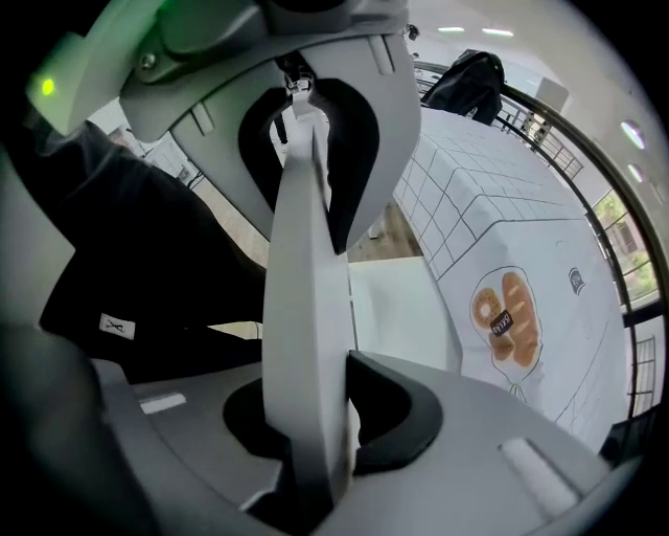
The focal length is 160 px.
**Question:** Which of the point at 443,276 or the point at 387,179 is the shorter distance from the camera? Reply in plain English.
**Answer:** the point at 387,179

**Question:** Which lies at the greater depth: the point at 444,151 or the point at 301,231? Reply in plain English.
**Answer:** Looks like the point at 444,151.

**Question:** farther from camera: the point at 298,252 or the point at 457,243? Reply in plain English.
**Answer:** The point at 457,243 is more distant.

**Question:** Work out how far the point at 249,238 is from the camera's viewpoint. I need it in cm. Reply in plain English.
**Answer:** Looks like 108.6cm.

